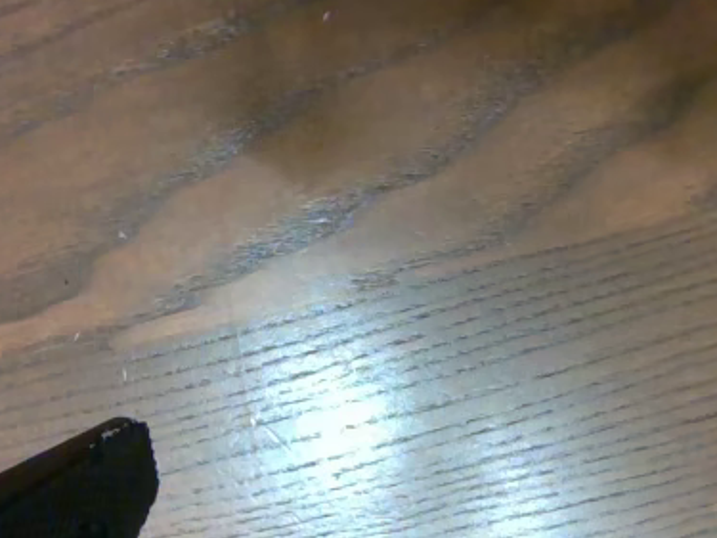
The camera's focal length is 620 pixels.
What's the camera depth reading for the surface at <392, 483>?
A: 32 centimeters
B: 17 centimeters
B
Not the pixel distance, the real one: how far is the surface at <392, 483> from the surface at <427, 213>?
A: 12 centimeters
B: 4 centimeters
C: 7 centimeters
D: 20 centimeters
C
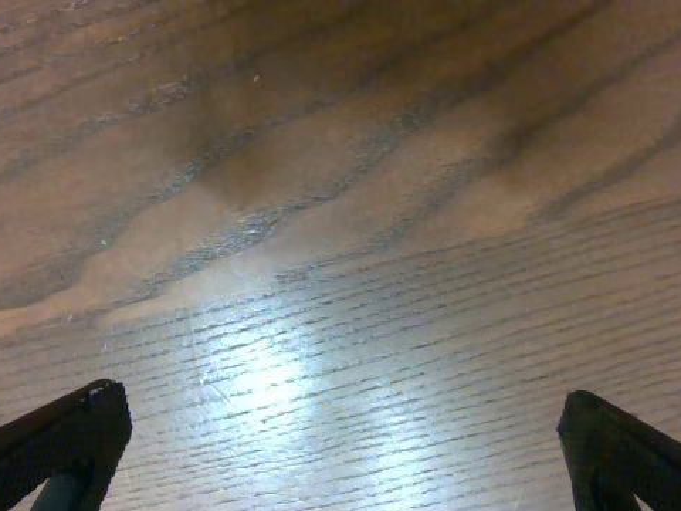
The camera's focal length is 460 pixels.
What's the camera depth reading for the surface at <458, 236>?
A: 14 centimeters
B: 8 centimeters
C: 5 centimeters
A
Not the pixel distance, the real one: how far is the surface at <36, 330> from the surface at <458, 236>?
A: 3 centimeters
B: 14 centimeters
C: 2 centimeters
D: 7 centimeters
B
